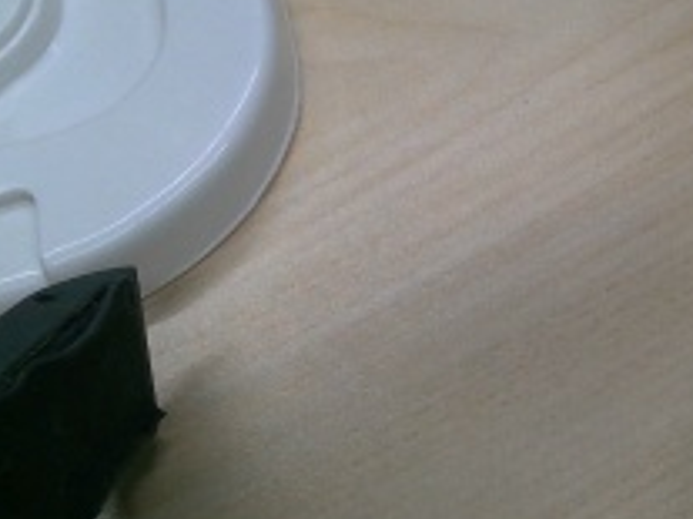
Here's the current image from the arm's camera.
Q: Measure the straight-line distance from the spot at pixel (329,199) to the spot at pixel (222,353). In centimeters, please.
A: 2.9cm
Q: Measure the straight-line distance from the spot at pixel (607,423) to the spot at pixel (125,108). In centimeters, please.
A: 8.2cm
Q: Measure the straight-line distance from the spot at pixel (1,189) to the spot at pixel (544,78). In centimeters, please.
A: 8.5cm
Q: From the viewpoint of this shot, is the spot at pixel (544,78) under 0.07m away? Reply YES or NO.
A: NO
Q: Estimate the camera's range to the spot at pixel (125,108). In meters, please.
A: 0.111m
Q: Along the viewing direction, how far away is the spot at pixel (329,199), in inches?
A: 4.5in
